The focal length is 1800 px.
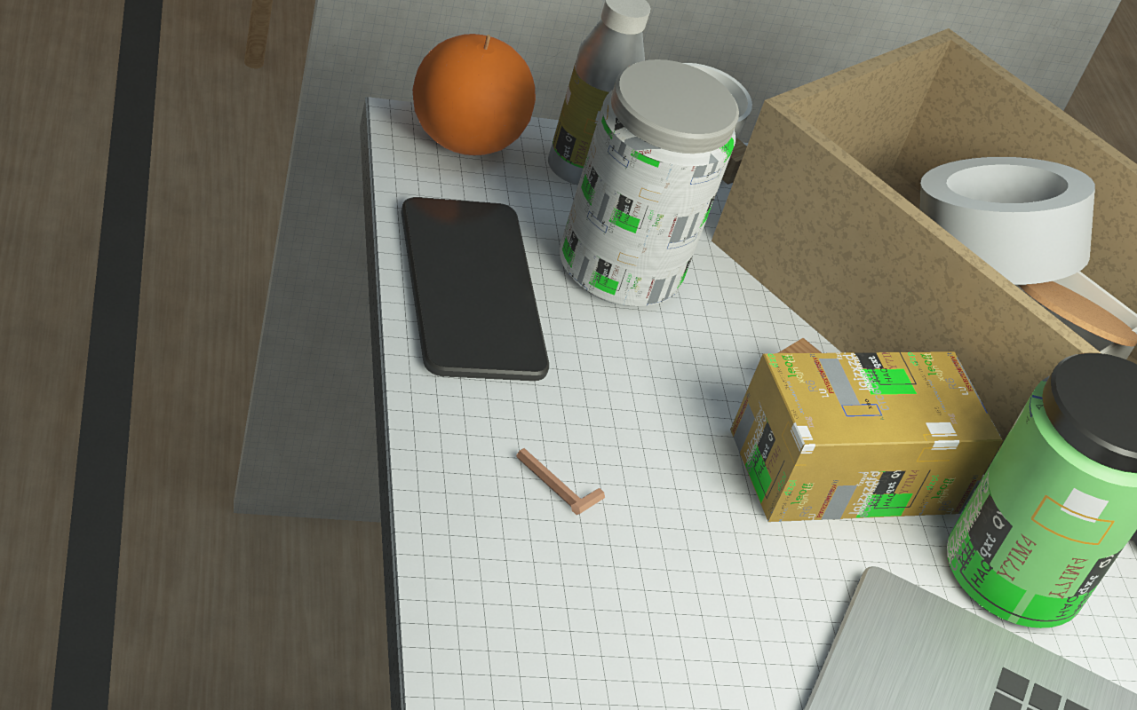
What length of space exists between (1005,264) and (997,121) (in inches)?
6.86

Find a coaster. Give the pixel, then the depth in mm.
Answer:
(1081, 311), 1137 mm

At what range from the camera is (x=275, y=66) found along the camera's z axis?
263.3 centimetres

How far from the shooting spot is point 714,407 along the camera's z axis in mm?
1109

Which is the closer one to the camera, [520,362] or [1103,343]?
[520,362]

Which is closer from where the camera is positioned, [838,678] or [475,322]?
[838,678]

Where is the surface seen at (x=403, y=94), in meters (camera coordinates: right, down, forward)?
(-0.150, -0.238, 1.639)

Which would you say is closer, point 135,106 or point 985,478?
point 135,106

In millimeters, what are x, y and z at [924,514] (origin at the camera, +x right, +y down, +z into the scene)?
(214, 96, 1082)

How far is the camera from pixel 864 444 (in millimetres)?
1017

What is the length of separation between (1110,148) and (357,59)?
69.4 centimetres

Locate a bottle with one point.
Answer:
(596, 82)

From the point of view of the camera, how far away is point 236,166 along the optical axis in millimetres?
2449

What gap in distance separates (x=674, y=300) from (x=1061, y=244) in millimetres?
246

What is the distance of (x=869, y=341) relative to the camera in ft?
3.788

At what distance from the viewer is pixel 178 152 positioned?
8.013ft

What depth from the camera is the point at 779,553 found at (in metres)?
1.034

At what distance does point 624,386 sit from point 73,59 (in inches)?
65.47

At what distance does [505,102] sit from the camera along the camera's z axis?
1186 millimetres
